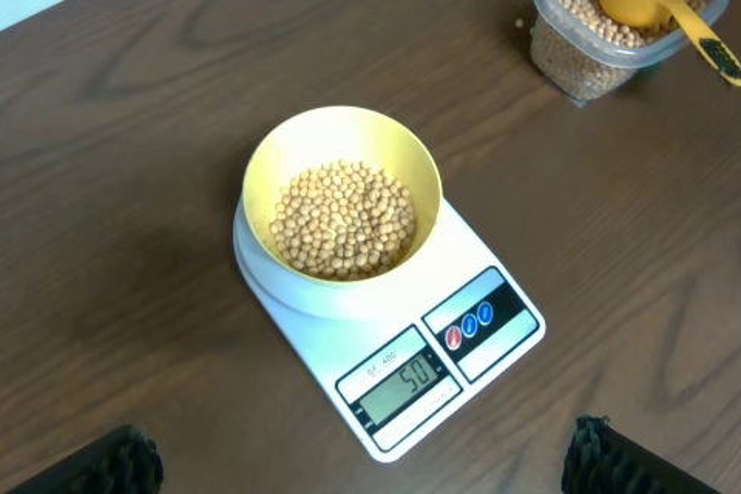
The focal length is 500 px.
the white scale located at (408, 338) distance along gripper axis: 214 millimeters
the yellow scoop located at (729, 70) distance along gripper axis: 308 millimeters
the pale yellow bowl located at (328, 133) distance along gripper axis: 273 millimeters
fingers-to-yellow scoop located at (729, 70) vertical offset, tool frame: 51 millimeters up
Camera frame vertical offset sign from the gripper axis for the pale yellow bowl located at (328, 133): up
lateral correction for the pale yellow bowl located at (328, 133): left
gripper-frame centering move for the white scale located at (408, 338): 28 millimeters to the right; 112 millimeters down
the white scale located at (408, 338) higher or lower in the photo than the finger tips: higher
